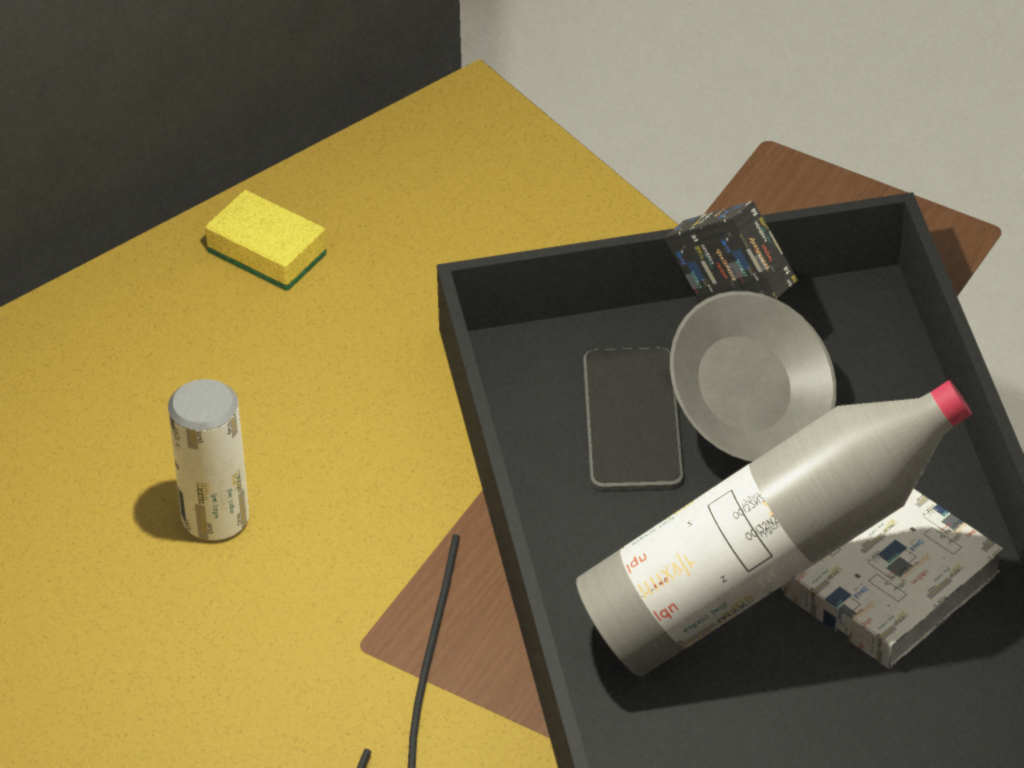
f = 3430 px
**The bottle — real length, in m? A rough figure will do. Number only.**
0.3

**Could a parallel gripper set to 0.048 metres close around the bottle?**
Nope.

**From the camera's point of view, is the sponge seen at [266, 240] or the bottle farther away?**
sponge

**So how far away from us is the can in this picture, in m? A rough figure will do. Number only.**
2.6

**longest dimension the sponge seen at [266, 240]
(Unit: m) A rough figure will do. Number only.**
0.1

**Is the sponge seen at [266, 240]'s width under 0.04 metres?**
Nope.

